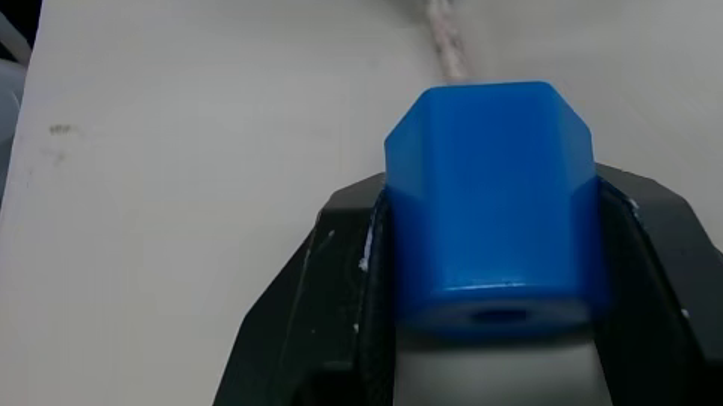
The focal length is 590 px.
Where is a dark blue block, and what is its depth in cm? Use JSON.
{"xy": [492, 169], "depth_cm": 7.5}
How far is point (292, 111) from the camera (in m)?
0.11
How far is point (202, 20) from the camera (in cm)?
12.8
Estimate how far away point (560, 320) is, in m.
0.08
